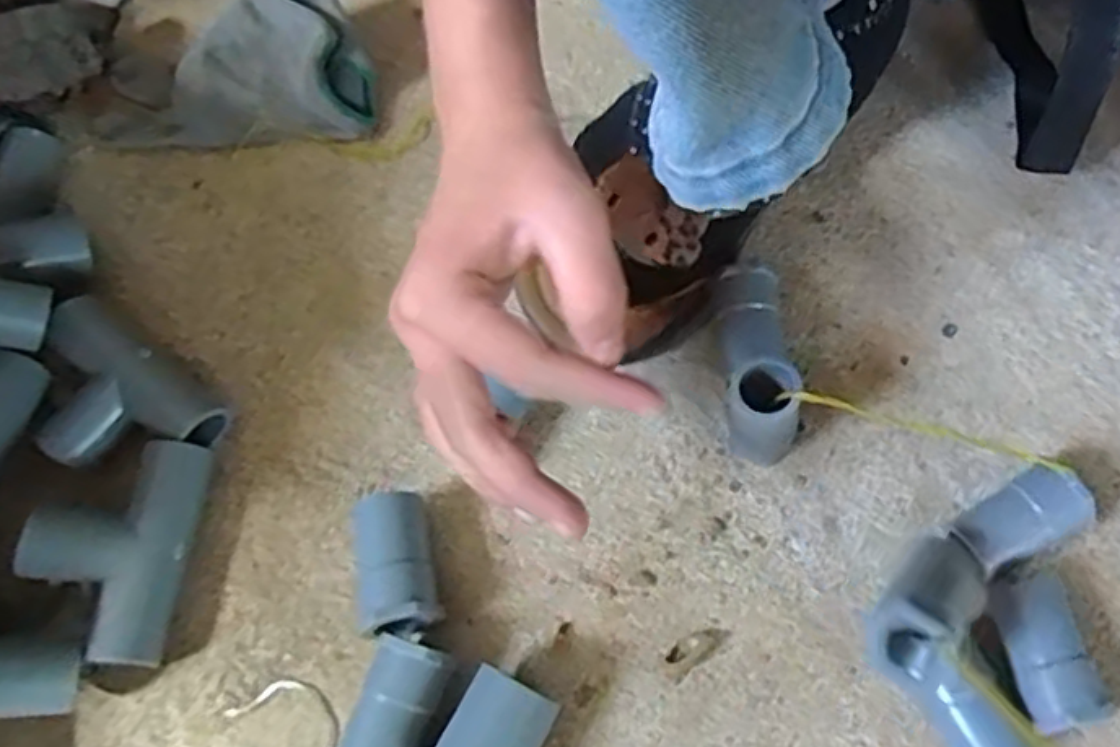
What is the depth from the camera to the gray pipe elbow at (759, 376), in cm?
39.6
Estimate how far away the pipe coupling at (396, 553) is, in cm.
37.1
